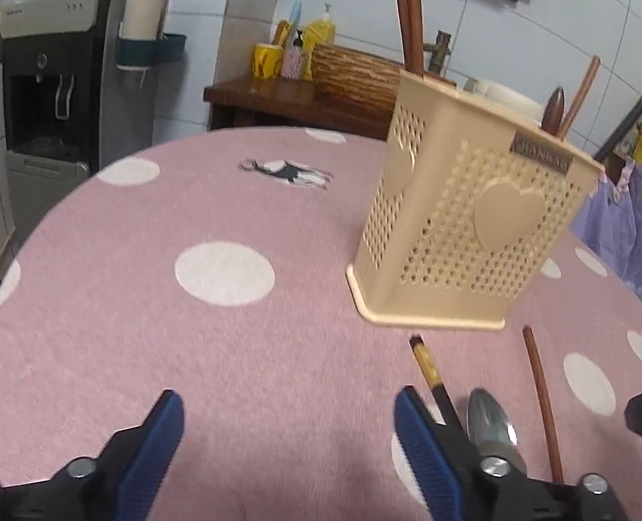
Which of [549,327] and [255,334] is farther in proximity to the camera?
[549,327]

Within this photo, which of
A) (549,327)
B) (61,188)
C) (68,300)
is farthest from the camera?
(61,188)

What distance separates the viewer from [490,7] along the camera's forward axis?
92.2cm

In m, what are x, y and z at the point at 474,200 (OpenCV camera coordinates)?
(0.087, -0.035, 0.198)

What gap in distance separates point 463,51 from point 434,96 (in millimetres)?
1132

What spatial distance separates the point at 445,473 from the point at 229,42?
3.319ft

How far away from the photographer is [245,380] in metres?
0.186

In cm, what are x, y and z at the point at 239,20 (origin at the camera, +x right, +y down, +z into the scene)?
(-19.8, -64.6, 82.8)

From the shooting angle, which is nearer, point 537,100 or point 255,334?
point 255,334

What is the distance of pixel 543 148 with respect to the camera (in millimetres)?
180

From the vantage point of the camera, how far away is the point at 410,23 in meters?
0.184

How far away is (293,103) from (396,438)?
2.500 feet

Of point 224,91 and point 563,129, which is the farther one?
point 224,91

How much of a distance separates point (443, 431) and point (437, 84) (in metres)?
0.158

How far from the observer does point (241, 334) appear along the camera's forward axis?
0.212m

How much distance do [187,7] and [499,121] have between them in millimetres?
890

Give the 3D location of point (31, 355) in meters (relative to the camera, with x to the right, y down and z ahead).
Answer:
(-0.159, 0.049, 0.155)

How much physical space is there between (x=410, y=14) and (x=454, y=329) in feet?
0.714

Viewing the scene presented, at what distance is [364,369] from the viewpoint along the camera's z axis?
21.4 cm

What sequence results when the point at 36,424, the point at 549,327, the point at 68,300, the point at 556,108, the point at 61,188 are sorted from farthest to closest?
the point at 61,188, the point at 549,327, the point at 556,108, the point at 68,300, the point at 36,424

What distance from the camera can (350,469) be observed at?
15.8cm

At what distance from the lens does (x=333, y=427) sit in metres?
0.176

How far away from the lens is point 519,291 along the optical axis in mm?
257
